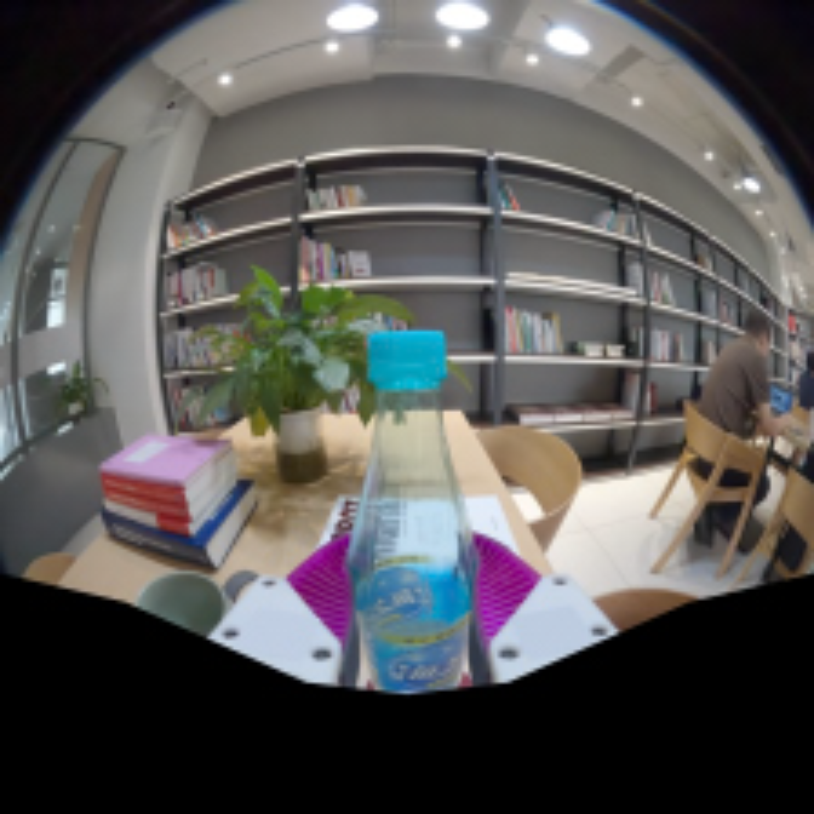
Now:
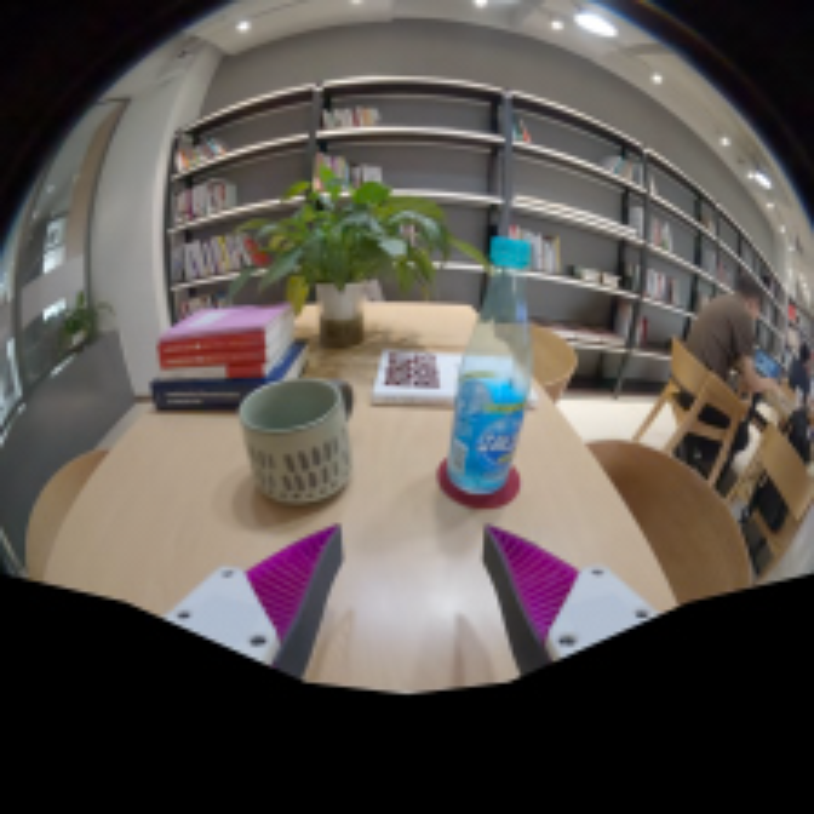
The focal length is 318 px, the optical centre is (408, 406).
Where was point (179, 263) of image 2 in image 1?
[172, 349]
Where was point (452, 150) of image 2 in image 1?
[441, 229]
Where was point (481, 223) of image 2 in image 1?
[475, 308]
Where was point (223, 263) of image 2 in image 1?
[214, 354]
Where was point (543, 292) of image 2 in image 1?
[546, 376]
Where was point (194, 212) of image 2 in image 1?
[184, 297]
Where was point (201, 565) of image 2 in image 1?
out of view
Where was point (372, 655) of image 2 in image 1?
out of view
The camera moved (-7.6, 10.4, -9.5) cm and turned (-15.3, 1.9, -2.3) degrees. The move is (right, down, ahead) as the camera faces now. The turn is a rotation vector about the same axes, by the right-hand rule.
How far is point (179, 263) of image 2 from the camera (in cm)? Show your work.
Same point in image 1: (172, 349)
Lens distortion: too large to triangulate
Depth ≈ 160.9 cm
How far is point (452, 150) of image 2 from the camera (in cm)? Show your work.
Same point in image 1: (441, 229)
Lens distortion: too large to triangulate
Depth ≈ 147.9 cm
